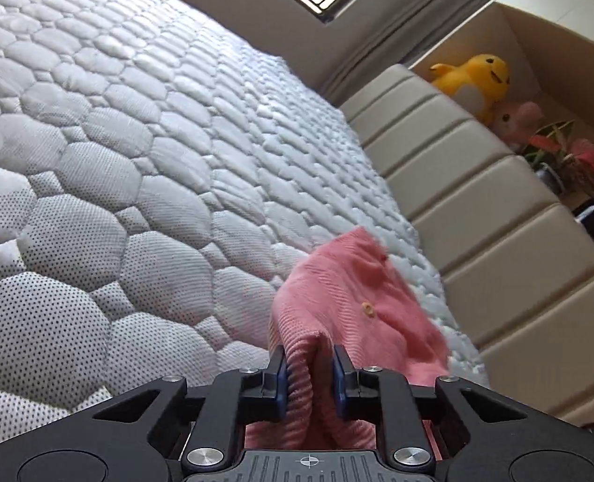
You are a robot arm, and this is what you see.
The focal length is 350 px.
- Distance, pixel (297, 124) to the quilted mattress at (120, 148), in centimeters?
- 48.1 centimeters
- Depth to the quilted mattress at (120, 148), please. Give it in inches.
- 10.4 inches or so.
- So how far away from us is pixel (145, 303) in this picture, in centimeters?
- Roughly 19.2 centimeters.
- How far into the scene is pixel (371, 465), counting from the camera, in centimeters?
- It's about 5.6 centimeters away.
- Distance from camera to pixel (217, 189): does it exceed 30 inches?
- no
